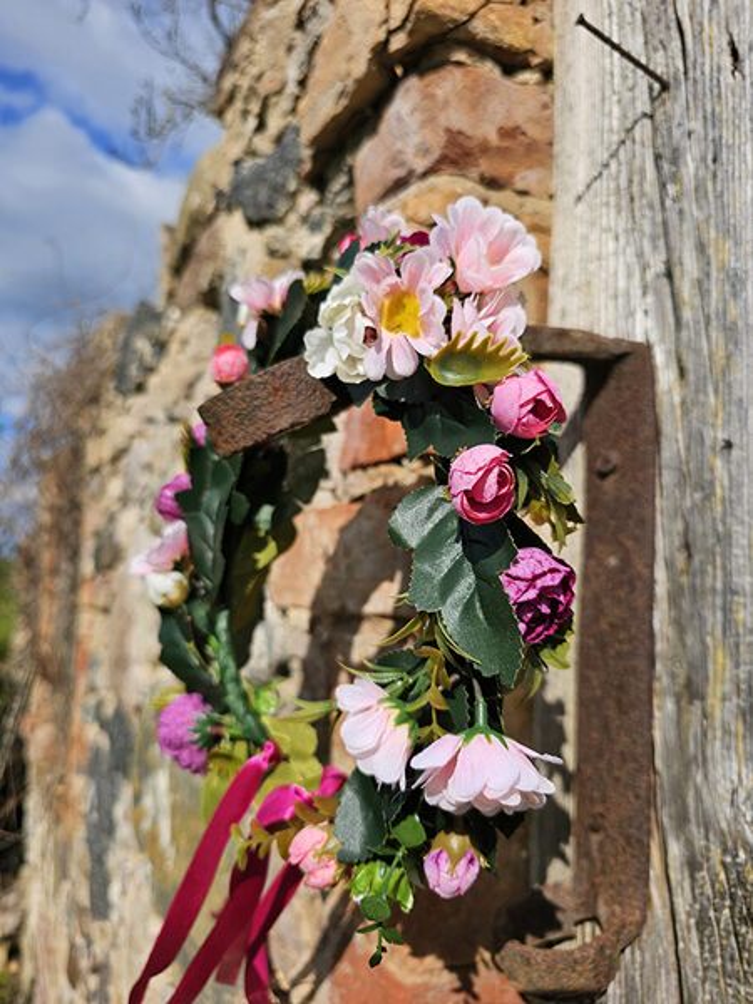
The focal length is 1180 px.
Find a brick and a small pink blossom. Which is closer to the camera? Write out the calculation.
Brick: pixel (461, 134), depth ~ 47.5 cm
Small pink blossom: pixel (481, 775), depth ~ 34.9 cm
Depths: 34.9 < 47.5
Closer to the camera: small pink blossom
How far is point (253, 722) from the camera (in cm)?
47.7
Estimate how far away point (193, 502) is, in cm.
49.0
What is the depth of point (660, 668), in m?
0.420
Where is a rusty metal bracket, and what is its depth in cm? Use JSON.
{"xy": [601, 643], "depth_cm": 43.4}
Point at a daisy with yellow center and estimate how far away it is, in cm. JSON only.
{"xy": [400, 312], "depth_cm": 38.1}
